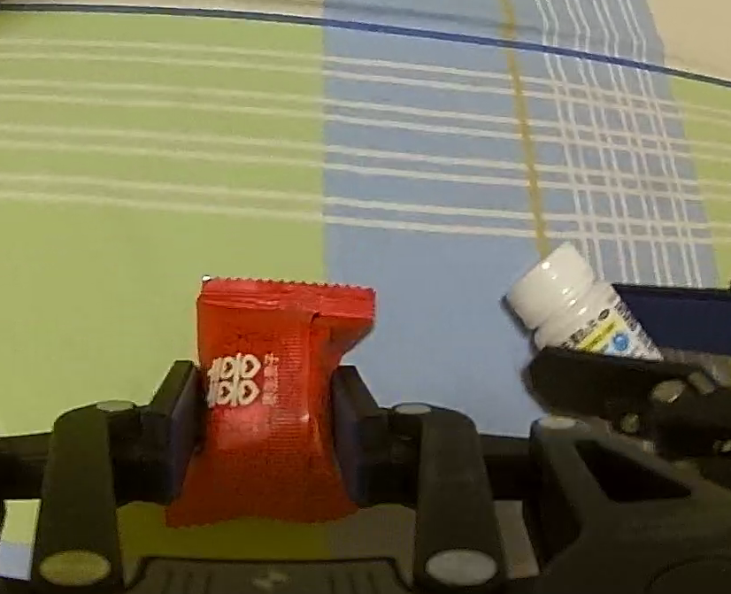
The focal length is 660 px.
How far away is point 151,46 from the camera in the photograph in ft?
0.661

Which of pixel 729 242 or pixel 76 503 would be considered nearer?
pixel 76 503

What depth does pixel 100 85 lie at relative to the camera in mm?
193

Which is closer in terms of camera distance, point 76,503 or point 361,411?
point 76,503

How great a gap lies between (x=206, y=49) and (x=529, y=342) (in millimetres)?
141

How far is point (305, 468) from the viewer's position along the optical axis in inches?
5.21

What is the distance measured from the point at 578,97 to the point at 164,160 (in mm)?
151

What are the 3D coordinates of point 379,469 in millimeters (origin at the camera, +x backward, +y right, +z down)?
(-104, 3, 28)

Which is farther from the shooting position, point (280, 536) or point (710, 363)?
point (710, 363)

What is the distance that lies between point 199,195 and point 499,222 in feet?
0.309

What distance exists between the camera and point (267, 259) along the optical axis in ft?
0.620

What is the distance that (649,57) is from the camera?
249 mm

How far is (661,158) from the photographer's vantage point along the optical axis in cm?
23.4

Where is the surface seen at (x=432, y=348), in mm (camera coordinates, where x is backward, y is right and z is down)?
(-192, 19, 15)

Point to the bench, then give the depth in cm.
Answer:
(110, 207), 18.3 cm

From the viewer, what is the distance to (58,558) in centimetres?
6.2

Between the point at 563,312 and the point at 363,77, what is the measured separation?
0.333ft

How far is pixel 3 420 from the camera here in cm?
15.8

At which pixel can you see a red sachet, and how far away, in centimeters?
(271, 411), 13.4 centimeters
